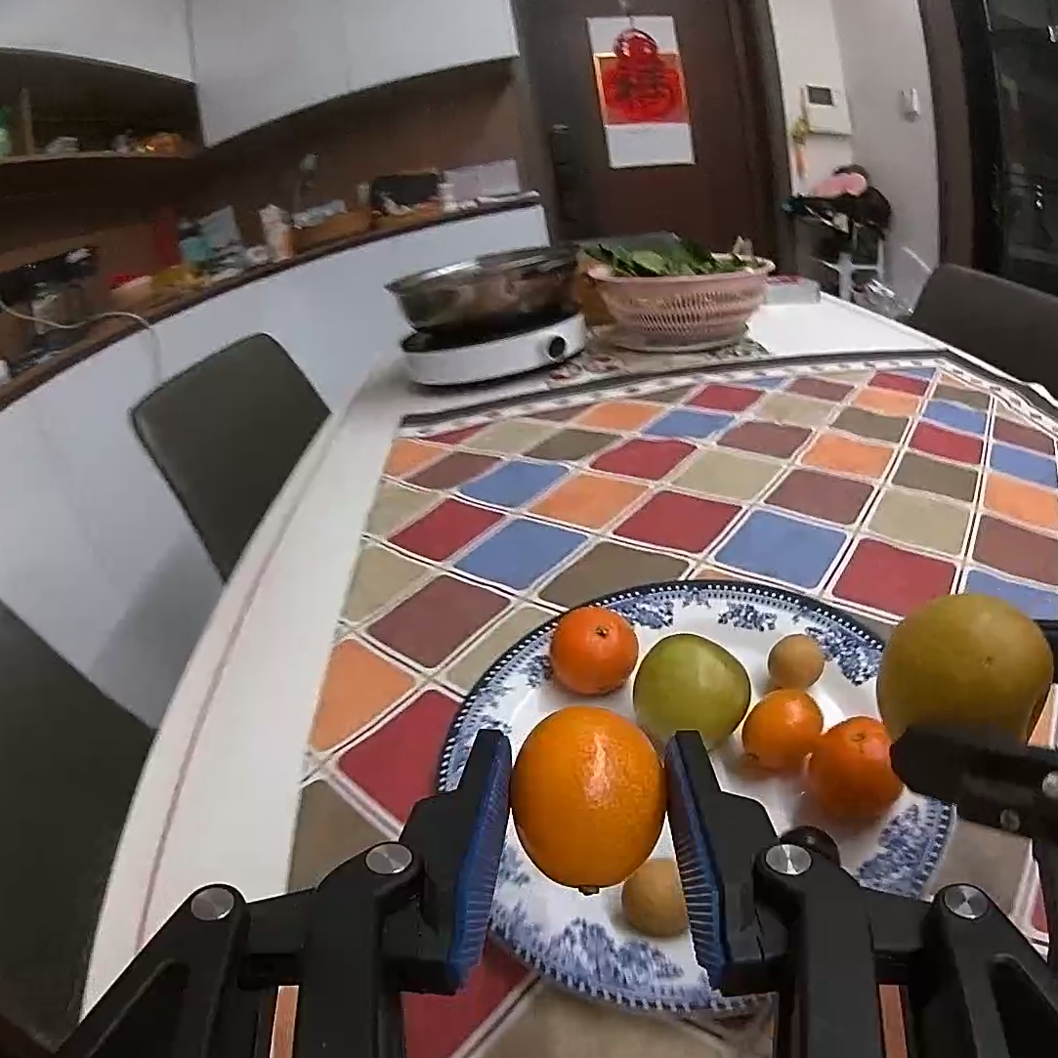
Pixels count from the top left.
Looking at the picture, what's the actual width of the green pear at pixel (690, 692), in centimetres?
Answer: Around 4.5 cm, I'd say.
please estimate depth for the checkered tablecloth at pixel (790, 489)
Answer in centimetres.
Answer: Roughly 41.5 cm.
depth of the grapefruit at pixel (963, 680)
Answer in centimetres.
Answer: Approximately 11.6 cm.
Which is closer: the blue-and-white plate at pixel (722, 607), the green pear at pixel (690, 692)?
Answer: The green pear is nearer the lens.
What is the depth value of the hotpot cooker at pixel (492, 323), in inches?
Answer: The camera is 26.7 in from the hotpot cooker at pixel (492, 323).
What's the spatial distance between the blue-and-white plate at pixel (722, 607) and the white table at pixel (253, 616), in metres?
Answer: The distance is about 0.318 m.
